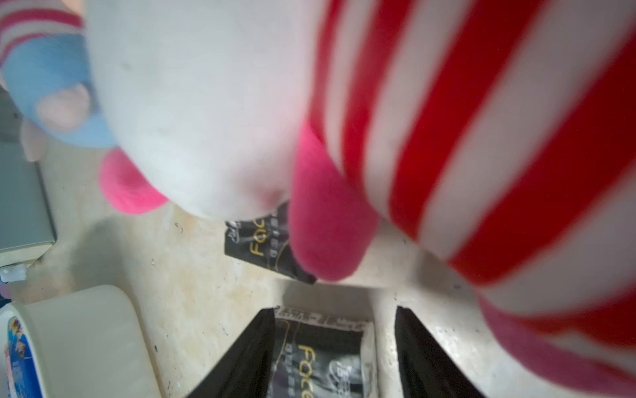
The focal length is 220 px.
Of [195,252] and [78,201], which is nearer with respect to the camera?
[195,252]

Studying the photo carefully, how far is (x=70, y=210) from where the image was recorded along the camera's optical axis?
27.2 cm

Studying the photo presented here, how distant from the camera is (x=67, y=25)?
122 mm

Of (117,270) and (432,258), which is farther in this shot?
(117,270)

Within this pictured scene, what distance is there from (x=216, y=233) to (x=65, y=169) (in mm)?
263

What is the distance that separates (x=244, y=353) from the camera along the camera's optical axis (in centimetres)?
6.8

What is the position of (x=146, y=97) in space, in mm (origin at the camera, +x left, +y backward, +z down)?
(44, -55, -23)

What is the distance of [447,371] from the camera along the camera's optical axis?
0.062 metres

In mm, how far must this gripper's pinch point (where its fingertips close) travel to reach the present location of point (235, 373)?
43

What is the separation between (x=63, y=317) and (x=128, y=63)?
240 mm

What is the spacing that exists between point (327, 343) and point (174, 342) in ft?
0.571

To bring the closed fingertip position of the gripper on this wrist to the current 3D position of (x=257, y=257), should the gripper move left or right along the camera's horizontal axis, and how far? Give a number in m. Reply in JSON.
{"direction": "left", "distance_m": 0.037}

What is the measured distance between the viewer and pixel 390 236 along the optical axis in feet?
0.367

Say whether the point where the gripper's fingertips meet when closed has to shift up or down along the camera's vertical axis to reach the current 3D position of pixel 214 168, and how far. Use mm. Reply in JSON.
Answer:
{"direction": "up", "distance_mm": 57}

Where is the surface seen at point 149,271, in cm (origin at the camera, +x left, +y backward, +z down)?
(16.4, -20.7, 6.6)

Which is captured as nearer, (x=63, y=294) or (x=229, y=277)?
(x=229, y=277)

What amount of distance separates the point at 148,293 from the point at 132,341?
40 millimetres

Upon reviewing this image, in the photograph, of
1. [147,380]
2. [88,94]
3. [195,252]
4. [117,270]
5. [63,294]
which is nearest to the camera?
[88,94]

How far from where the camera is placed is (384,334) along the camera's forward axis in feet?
0.385

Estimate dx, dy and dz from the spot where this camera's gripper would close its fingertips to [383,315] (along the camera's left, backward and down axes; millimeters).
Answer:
(-30, -21, 8)

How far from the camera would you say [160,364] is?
0.212 metres

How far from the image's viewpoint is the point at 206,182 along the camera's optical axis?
6.2 cm

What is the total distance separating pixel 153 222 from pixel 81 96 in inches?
4.18

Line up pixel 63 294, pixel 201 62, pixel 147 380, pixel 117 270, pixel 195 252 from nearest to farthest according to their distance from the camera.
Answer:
pixel 201 62, pixel 195 252, pixel 147 380, pixel 117 270, pixel 63 294

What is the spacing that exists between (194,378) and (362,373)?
0.570ft

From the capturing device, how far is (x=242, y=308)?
16.0cm

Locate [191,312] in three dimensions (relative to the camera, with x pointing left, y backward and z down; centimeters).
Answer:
(11.1, -18.5, 9.1)
